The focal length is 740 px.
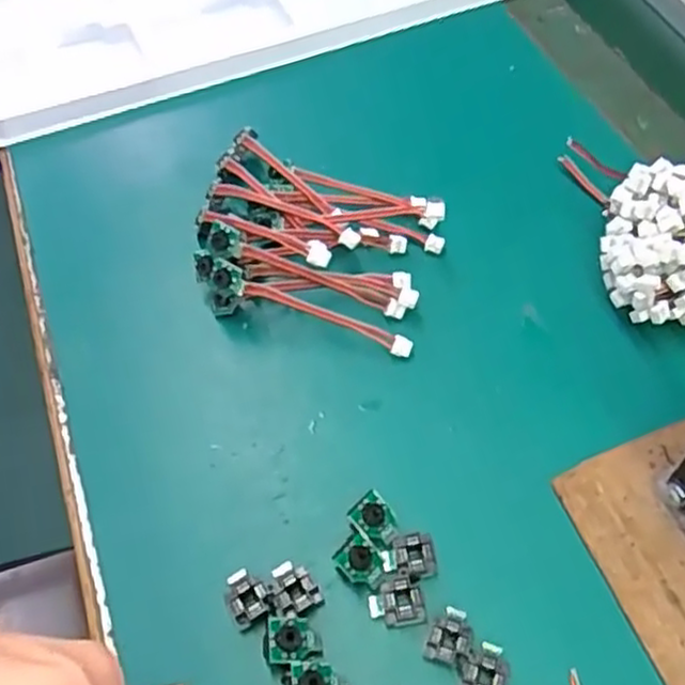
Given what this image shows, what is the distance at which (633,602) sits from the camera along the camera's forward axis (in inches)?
10.15

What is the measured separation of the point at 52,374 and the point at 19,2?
284 mm

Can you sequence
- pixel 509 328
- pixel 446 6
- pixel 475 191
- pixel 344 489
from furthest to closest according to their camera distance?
pixel 446 6, pixel 475 191, pixel 509 328, pixel 344 489

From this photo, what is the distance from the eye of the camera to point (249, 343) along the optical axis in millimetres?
333

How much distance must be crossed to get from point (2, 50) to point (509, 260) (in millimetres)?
396

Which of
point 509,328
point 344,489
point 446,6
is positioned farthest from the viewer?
point 446,6

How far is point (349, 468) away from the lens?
293mm

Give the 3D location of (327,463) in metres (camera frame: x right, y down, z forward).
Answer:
(-0.005, 0.047, 0.295)

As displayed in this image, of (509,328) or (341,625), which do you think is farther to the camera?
(509,328)

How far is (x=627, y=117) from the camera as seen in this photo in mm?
399

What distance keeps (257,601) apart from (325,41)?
1.046 feet

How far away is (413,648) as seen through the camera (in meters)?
0.256

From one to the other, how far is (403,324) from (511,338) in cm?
4.8

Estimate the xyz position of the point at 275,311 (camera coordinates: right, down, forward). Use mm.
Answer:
(-30, -15, 341)

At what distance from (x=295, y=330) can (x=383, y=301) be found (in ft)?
0.141

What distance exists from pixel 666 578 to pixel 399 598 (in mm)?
96

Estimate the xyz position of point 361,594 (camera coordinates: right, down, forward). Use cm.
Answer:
(0.7, 8.7, 26.4)

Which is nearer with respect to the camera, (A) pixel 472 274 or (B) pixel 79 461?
(B) pixel 79 461

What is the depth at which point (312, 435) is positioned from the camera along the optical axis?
0.302 m

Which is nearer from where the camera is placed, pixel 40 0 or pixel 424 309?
pixel 424 309

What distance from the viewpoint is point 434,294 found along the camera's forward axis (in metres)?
0.338

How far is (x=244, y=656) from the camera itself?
0.858 ft

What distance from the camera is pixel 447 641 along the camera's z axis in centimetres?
25.1
